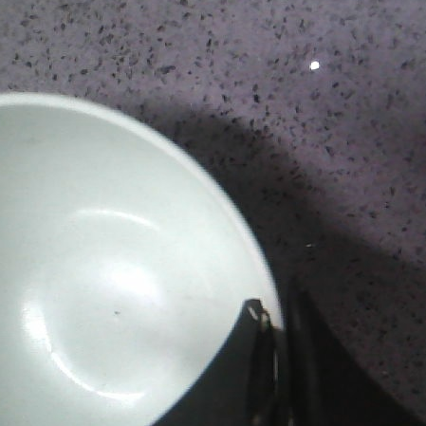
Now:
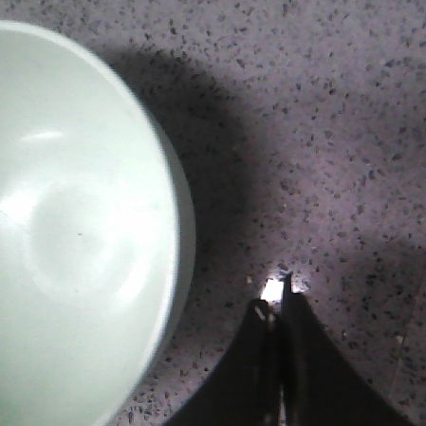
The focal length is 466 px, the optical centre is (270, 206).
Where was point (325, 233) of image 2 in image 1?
[400, 359]
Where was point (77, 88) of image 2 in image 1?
[159, 177]
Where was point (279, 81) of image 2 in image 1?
[371, 180]
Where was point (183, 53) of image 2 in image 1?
[265, 126]
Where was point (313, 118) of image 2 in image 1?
[404, 229]
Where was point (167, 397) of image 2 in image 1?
out of view
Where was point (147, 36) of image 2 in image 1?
[225, 98]
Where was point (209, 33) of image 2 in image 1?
[298, 110]
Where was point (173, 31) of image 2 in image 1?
[256, 99]
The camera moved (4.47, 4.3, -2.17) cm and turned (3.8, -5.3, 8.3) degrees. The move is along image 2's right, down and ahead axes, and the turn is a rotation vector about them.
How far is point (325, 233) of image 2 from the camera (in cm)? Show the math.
In image 1: (400, 359)
Lens distortion: small
With the camera's turn undone = (400, 359) rotated by (-3.8, 5.3, -8.3) degrees = (476, 375)
Disparity in x = 476 - 325 = 151 px
Pixels from centre = 476 - 270 = 206 px
Depth = (focal length × move right - pixels from centre × move ahead) / disparity = (466 × 4.47 - 206 × (-2.17)) / 151 = (2083.02 - (-447.02)) / 151 = 2530.04 / 151 = 16.8 cm
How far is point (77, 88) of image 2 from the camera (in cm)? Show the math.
In image 1: (159, 177)
Lens distortion: small
With the camera's turn undone = (159, 177) rotated by (-3.8, 5.3, -8.3) degrees = (203, 221)
Disparity in y = 221 - 88 = 133 px
Pixels from centre = 221 - 206 = 15 px
Depth = (focal length × move down - pixels from centre × move ahead) / disparity = (466 × 4.3 - 15 × (-2.17)) / 133 = (2003.8 - (-32.55)) / 133 = 2036.35 / 133 = 15.3 cm
